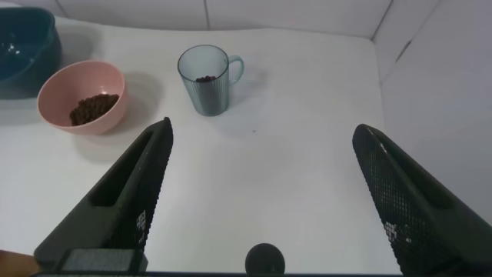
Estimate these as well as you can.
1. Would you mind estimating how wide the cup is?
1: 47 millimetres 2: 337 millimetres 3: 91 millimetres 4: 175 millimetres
3: 91 millimetres
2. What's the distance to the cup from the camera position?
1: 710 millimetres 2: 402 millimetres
2: 402 millimetres
